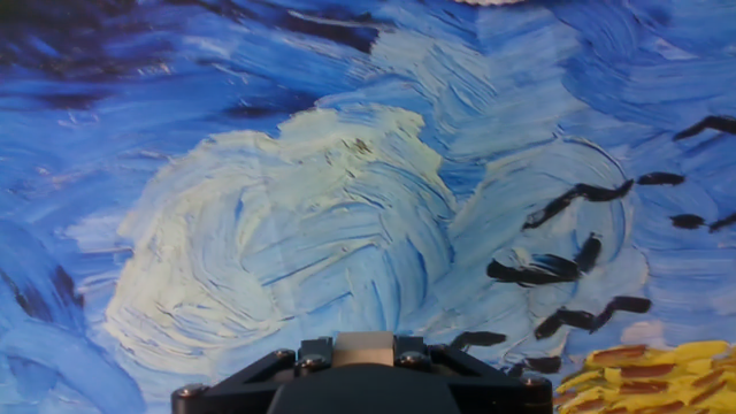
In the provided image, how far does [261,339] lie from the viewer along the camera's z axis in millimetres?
322

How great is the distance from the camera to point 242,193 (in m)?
0.32

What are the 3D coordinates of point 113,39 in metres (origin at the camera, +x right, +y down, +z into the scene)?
(-0.154, -0.097, 0.312)

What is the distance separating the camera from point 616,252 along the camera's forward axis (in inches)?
12.67

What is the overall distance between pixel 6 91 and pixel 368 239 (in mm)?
236

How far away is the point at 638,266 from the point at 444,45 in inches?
7.12

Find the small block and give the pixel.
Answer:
[362,343]

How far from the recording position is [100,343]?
321 millimetres

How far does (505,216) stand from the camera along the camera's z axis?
320mm

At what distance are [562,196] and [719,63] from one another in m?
0.12

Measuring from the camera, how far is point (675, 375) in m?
0.33

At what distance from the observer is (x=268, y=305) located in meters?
0.32

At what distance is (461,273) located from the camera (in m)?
0.32

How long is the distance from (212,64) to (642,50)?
25.9 centimetres

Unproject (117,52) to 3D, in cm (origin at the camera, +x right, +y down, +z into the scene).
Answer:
(-15.2, -9.0, 31.2)

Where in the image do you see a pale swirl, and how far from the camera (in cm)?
[288,240], 32.0 cm
